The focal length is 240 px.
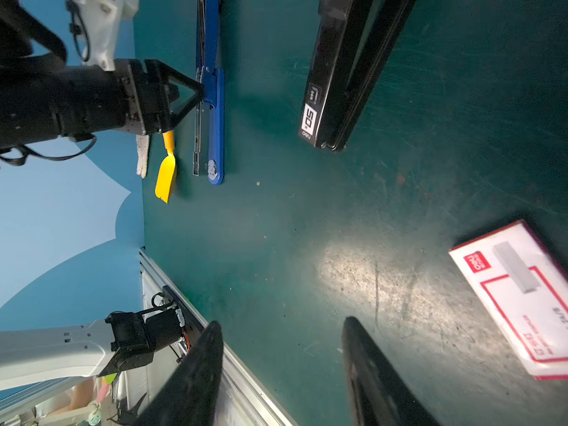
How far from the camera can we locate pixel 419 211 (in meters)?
0.173

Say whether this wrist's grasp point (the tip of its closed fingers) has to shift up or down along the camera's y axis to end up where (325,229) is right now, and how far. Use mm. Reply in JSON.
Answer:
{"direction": "up", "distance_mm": 30}

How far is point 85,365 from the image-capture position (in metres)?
0.355

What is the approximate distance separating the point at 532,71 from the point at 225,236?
34.1 centimetres

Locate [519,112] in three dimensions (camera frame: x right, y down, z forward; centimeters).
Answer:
(12.9, -5.2, 13.0)

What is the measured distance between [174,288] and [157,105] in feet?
1.418

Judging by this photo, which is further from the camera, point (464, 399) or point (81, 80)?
point (81, 80)

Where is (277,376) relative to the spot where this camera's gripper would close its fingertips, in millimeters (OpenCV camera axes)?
(-5, 149, 220)

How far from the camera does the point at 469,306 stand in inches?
6.37

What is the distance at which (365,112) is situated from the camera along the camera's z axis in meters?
0.189

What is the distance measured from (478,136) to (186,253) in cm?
47.3

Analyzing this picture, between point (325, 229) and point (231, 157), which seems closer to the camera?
point (325, 229)

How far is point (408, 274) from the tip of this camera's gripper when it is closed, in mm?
130

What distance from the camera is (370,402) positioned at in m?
0.064

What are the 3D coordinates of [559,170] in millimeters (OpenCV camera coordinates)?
(141, -21, 124)

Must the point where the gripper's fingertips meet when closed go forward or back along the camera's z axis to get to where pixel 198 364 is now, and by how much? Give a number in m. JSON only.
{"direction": "back", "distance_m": 0.020}

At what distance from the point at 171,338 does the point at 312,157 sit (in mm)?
452

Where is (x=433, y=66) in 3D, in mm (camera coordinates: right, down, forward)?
(98, -90, 153)

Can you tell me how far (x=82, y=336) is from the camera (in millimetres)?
368

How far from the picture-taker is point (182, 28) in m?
0.382

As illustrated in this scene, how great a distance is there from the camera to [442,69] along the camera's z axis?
150mm

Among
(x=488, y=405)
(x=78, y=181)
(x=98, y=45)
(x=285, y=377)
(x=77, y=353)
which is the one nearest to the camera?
(x=488, y=405)

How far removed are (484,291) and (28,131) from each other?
1.126 feet

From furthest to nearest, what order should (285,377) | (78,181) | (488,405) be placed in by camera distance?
(78,181) → (285,377) → (488,405)

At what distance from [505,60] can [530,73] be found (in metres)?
0.014

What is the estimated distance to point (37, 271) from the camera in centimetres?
57.6
